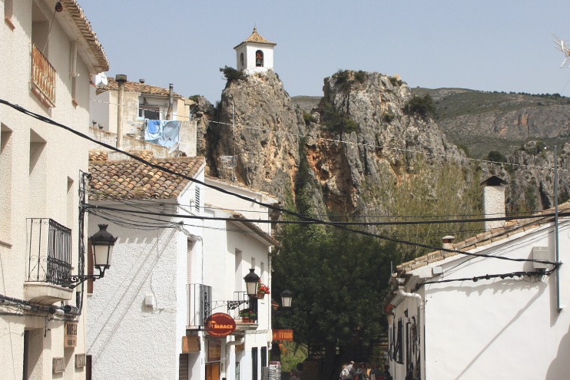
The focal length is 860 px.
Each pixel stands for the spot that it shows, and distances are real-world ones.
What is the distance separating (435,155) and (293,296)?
121ft

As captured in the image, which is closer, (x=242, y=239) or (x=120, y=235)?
(x=120, y=235)

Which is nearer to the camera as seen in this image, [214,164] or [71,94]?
[71,94]

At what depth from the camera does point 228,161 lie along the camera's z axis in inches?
2604

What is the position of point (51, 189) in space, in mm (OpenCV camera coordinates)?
(-3332, -11, 12234)

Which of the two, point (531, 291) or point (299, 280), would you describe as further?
point (299, 280)

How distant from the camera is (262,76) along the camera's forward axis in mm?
72040

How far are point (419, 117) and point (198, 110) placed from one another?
2020 centimetres

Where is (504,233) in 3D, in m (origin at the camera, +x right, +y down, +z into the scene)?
(3.75, 0.75, 14.79)

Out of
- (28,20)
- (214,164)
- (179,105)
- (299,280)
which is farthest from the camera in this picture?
(214,164)

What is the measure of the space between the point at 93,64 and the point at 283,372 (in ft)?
102

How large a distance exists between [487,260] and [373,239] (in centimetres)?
2851

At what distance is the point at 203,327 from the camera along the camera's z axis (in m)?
19.5

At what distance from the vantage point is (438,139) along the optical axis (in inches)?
3016

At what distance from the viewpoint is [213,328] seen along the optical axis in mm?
19009

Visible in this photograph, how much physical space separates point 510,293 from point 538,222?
133 cm

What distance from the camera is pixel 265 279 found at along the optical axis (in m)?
31.3

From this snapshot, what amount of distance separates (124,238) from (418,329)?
6.40 meters

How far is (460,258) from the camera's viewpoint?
14.7m

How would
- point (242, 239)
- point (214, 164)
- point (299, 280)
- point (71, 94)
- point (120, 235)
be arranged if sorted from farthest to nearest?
point (214, 164) → point (299, 280) → point (242, 239) → point (120, 235) → point (71, 94)

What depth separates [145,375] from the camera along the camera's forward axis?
17.8 metres

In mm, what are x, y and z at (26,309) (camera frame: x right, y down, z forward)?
(-3286, 1523, 10925)

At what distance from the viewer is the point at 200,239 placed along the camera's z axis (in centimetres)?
2069
